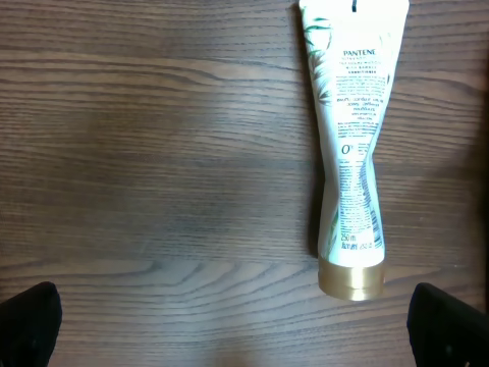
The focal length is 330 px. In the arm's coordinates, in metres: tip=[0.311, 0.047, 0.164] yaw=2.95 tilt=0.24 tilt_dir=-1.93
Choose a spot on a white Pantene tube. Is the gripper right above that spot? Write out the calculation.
White Pantene tube: pixel (354, 30)
Going straight down, the gripper lands at: (219, 179)
Error right in the image: about 0.089 m
Error up in the image: about 0.108 m
Image right, in the arm's axes = (cos(yaw), sin(yaw)) = (cos(2.95), sin(2.95)) = (-0.982, 0.190)
Image up, in the arm's axes = (-sin(yaw), cos(yaw)) = (-0.190, -0.982)
Move = error right * image right + error up * image up = 0.089 * (-0.982, 0.190) + 0.108 * (-0.190, -0.982) = (-0.108, -0.089) m
Target = tip + move = (0.311, 0.047) + (-0.108, -0.089) = (0.203, -0.042) m
Length of the move = sqrt((-0.108)^2 + (-0.089)^2) = 0.140 m
Lined up (within 0.02 m)? 0.140 >= 0.02, so no
